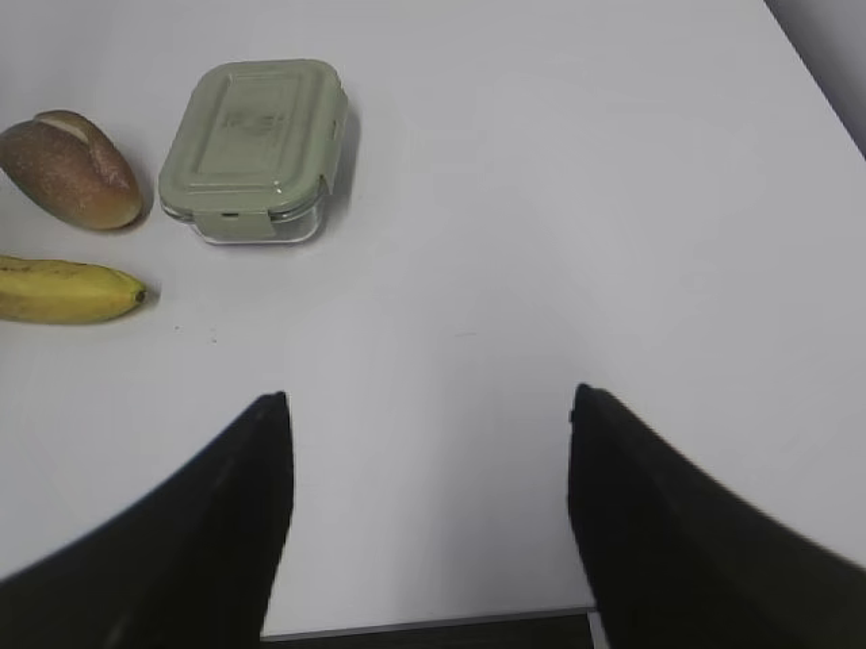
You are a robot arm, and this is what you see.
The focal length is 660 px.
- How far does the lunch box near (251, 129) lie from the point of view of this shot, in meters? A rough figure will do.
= 0.43
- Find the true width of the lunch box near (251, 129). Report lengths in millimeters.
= 109
